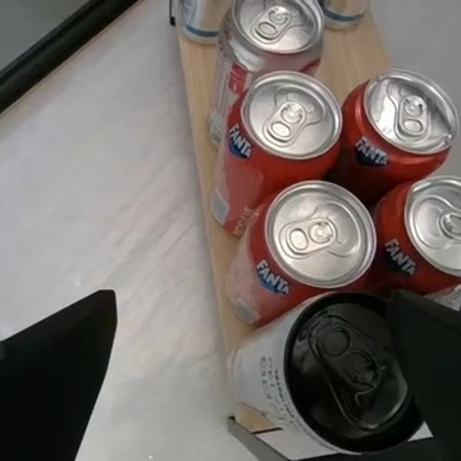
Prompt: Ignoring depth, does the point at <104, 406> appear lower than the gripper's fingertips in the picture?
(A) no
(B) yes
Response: B

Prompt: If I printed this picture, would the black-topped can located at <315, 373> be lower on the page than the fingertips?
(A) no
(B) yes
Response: B

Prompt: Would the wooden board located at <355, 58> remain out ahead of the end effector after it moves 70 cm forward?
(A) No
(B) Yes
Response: A

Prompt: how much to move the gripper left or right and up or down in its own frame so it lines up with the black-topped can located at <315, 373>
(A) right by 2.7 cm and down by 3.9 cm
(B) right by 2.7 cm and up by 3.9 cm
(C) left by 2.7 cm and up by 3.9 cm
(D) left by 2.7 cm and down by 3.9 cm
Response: A

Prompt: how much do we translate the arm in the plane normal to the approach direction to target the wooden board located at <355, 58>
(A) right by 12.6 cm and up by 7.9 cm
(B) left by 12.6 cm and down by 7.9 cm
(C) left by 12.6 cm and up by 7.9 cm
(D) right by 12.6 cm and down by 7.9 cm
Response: A

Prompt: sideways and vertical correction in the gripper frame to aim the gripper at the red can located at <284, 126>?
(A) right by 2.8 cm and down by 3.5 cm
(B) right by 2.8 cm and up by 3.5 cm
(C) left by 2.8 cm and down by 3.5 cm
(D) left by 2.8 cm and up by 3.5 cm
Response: B

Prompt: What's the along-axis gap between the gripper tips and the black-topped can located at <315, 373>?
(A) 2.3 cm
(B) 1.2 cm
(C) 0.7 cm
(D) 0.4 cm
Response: A

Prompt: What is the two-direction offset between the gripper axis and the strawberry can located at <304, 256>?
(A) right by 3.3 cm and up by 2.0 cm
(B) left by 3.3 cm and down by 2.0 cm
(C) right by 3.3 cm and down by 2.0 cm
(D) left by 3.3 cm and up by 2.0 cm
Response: C

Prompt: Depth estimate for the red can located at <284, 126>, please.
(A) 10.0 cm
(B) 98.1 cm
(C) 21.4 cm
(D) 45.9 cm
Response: C

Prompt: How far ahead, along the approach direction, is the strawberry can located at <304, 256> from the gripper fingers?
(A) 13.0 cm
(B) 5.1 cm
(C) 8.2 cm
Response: C

